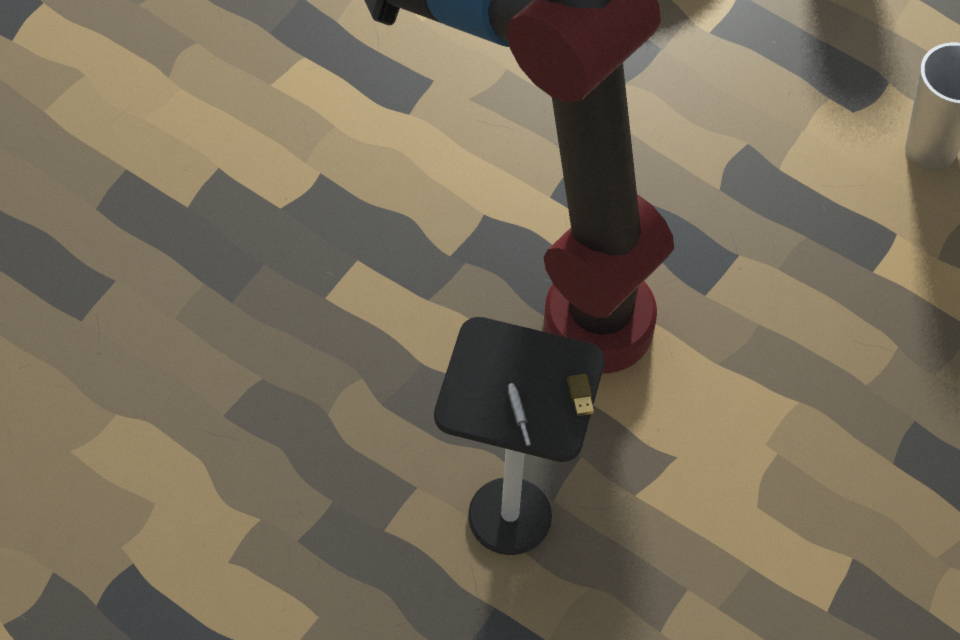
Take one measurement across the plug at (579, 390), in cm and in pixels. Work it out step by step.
Physical span: about 2.9 cm
Endpoints: (576, 375), (585, 414)
Apparent span = sqrt((585 - 576)^2 + (414 - 375)^2) = 40 px
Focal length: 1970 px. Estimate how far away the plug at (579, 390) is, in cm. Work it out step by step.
Distance from the camera = focal length * physical span / apparent span = 1970 * 2.9 / 40 = 142.8 cm
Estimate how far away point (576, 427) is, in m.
1.39
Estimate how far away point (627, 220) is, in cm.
152.4
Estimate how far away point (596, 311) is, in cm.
157.9
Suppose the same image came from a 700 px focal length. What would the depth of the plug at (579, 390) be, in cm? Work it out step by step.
Distance from the camera = focal length * physical span / apparent span = 700 * 2.9 / 40 = 50.8 cm
